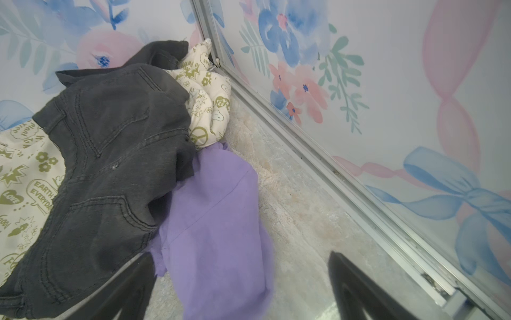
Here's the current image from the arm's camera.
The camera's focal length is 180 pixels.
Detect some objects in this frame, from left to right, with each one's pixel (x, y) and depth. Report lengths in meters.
black denim garment: [121, 135], 0.262 m
cream printed fabric: [208, 105], 0.303 m
purple cloth: [215, 248], 0.212 m

